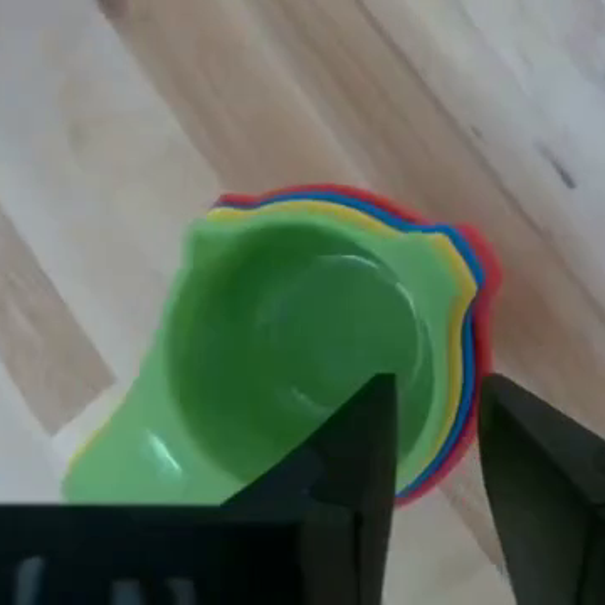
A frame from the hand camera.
Tell me which way, left or right, the TCP should go for the green measuring cup seen at (298,363).

left

What is the remaining forward travel for the fingers to reach the green measuring cup seen at (298,363)? Round it.

4 centimetres

